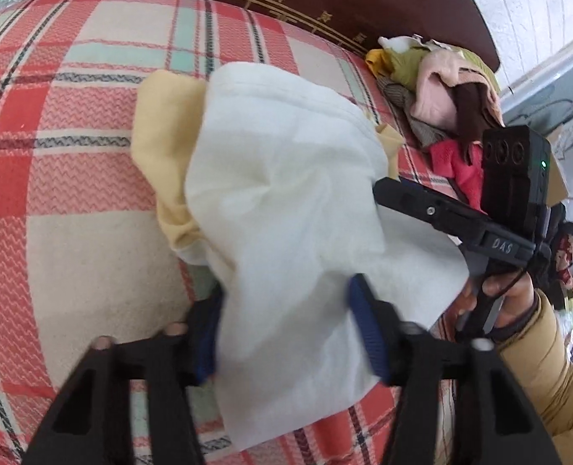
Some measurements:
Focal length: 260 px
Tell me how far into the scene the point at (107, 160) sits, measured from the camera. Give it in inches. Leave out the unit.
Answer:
4
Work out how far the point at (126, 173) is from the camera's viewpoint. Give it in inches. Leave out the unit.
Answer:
4
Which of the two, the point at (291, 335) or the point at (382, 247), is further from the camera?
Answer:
point at (382, 247)
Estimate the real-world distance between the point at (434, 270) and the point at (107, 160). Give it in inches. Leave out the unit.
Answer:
7
